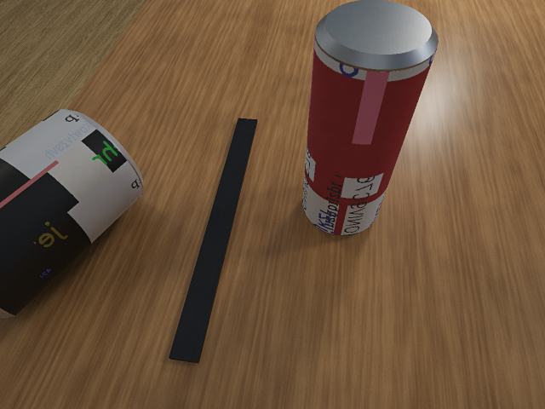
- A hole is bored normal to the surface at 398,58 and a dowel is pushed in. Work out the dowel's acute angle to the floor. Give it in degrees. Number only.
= 46
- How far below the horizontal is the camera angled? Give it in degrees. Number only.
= 54
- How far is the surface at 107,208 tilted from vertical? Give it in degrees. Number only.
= 1
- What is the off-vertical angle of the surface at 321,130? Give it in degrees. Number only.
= 0
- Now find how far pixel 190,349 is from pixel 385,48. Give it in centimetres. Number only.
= 18.0
